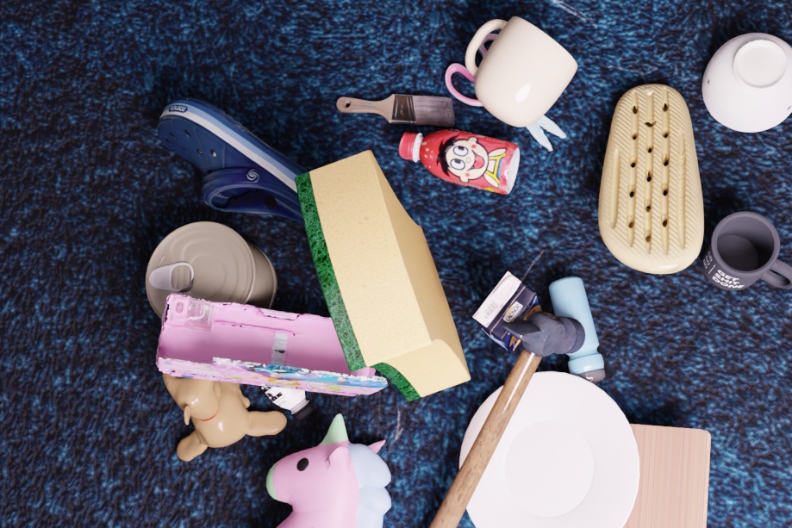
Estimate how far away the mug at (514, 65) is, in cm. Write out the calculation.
Opposite edges: (472, 37), (557, 99)
True span across the view ≈ 12.0 cm
Apparent span = sqrt((557 - 472)^2 + (99 - 37)^2) = 105 px
Focal length ≈ 790 px
Depth = focal length * true span / apparent span = 790 * 12.0 / 105 = 90.3 cm
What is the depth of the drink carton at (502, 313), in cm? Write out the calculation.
Opposite edges: (530, 288), (491, 339)
True span across the view ≈ 6.9 cm
Apparent span = sqrt((530 - 491)^2 + (339 - 288)^2) = 64 px
Depth = focal length * true span / apparent span = 790 * 6.9 / 64 = 85.2 cm
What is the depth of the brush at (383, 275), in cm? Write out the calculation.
Opposite edges: (338, 160), (416, 398)
True span across the view ≈ 25.7 cm
Apparent span = sqrt((416 - 338)^2 + (398 - 160)^2) = 250 px
Depth = focal length * true span / apparent span = 790 * 25.7 / 250 = 81.2 cm
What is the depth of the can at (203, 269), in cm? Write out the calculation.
Opposite edges: (145, 275), (276, 275)
True span across the view ≈ 15.3 cm
Apparent span = 276 - 145 = 131 px
Depth = focal length * true span / apparent span = 790 * 15.3 / 131 = 92.3 cm
